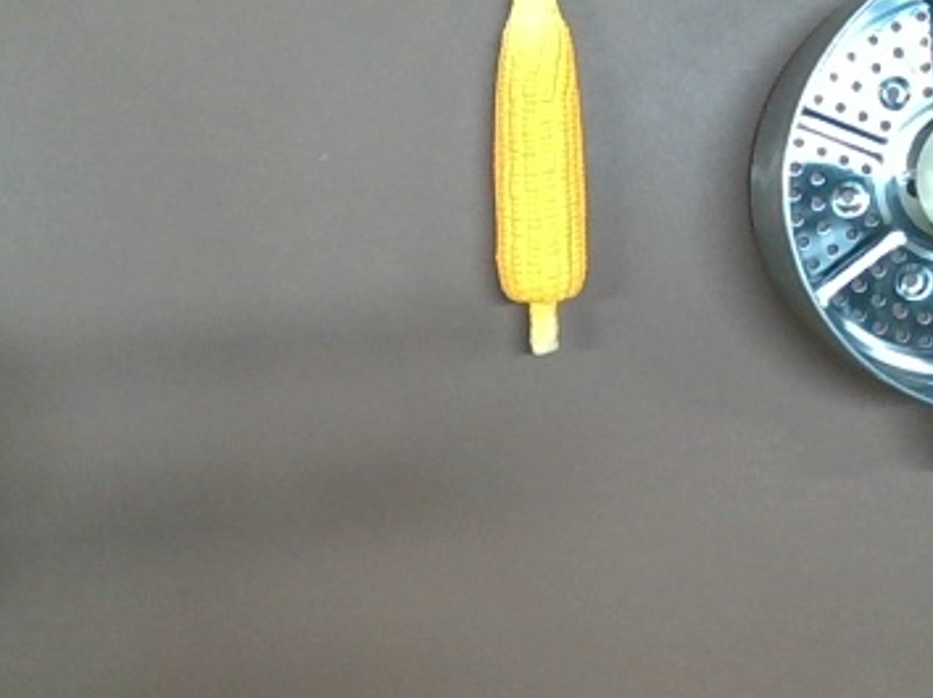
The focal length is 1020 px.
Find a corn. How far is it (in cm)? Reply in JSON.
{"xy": [541, 169], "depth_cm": 53.9}
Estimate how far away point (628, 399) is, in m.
0.599
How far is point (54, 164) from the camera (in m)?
0.594
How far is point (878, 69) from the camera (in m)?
0.557
